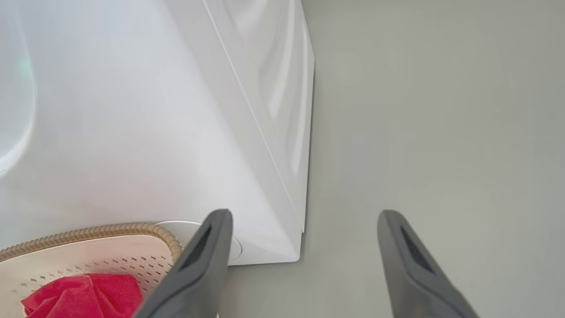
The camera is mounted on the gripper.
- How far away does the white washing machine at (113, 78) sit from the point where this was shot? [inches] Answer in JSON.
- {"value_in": 9.2}
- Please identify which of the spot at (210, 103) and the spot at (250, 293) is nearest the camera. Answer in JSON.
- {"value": "spot at (210, 103)"}
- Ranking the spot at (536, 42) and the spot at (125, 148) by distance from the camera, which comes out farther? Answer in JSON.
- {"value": "spot at (536, 42)"}
